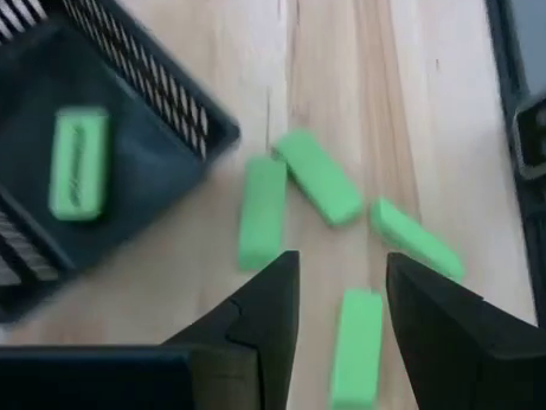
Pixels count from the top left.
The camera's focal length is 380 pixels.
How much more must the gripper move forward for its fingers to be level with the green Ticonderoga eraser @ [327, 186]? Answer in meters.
Around 0.101 meters.
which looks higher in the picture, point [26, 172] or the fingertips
Point [26, 172].
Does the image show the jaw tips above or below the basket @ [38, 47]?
Below.
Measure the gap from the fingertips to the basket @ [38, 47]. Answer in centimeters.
Around 21.4 centimeters.
